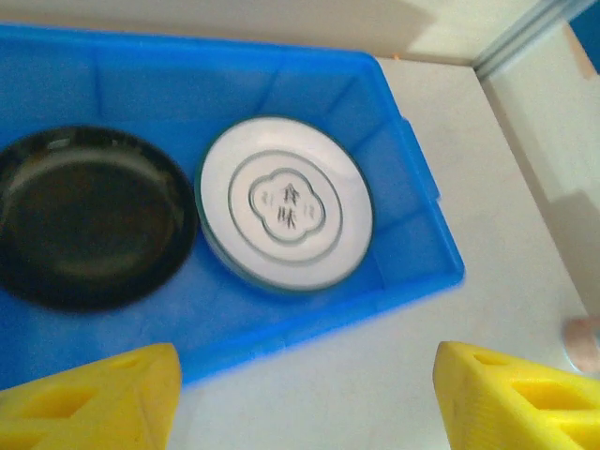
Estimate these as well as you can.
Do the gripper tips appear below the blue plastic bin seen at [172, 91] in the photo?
Yes.
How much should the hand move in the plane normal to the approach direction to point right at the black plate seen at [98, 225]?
Go 15.7 centimetres left and 5.0 centimetres down.
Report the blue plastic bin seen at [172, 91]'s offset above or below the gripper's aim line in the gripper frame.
3.9 centimetres up in the wrist view.
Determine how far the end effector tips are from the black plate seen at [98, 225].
Looks like 24.4 centimetres.
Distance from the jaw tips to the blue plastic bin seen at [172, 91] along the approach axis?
The blue plastic bin seen at [172, 91]: 26.1 centimetres.
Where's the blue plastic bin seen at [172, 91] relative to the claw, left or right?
Left!
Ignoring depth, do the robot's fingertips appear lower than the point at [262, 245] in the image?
Yes.
